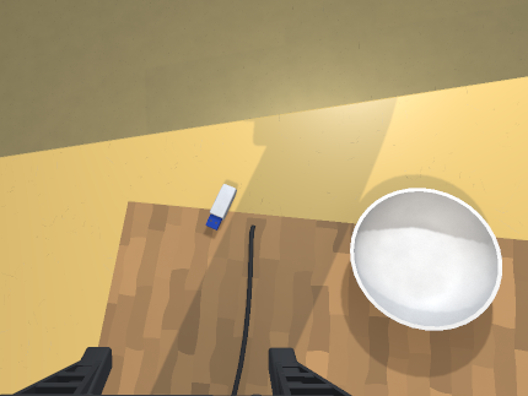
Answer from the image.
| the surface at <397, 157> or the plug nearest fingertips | The plug. |
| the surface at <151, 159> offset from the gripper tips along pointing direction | 12.6 inches. |
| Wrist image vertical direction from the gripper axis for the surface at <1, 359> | Down. |
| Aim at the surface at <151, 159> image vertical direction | Up. |
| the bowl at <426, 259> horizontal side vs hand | Right. |
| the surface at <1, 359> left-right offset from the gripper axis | Left by 7.8 inches. |
